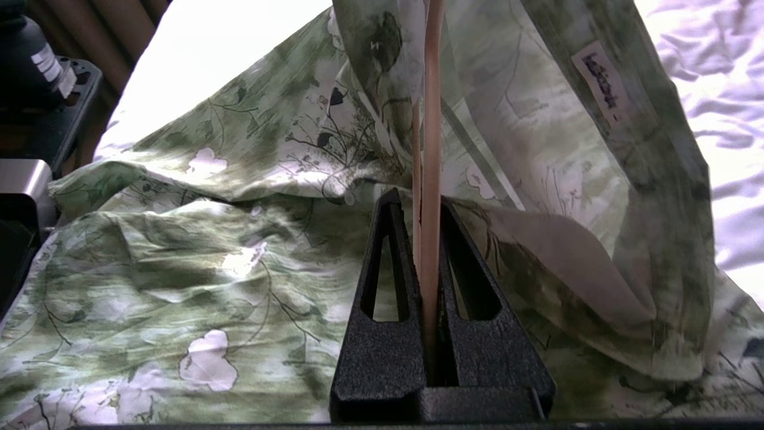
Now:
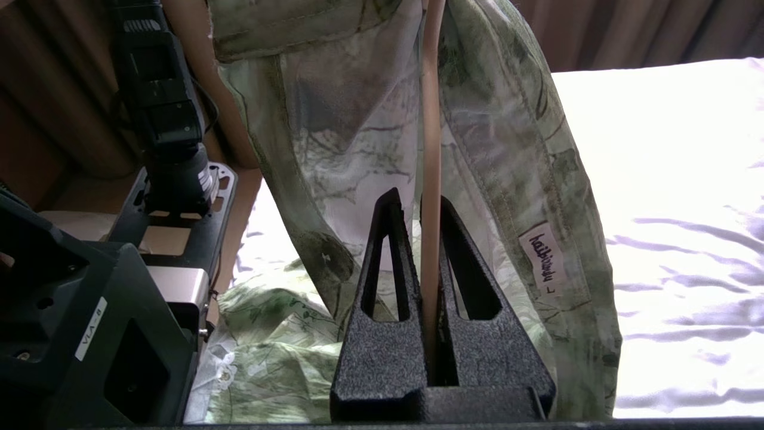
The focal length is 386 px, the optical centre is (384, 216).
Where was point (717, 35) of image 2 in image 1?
out of view
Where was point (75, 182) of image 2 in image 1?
out of view
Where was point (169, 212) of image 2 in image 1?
[8, 107]
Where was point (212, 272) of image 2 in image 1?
[57, 164]
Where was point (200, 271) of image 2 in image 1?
[41, 163]
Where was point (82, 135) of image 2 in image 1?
out of view
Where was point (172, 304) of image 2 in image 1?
[2, 197]
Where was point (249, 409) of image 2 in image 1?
[65, 284]
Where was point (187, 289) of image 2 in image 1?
[21, 181]
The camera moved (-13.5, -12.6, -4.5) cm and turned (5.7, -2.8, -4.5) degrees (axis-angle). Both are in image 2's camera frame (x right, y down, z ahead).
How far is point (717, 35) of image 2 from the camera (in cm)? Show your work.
Match in image 1: out of view, so can't triangulate
Depth by eye ~ 125.5 cm
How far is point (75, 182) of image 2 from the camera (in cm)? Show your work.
Match in image 1: out of view, so can't triangulate
Depth by eye ~ 172.3 cm
